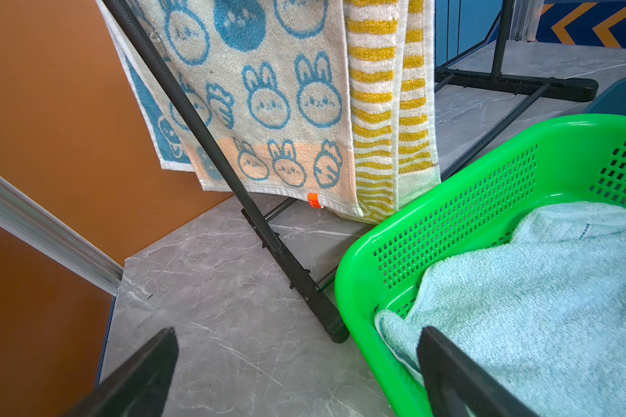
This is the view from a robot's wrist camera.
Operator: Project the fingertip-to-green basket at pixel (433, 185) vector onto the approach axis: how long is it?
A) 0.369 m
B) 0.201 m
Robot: B
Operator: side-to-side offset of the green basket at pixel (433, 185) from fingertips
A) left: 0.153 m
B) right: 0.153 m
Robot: B
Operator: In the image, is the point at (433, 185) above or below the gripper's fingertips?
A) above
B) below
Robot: A
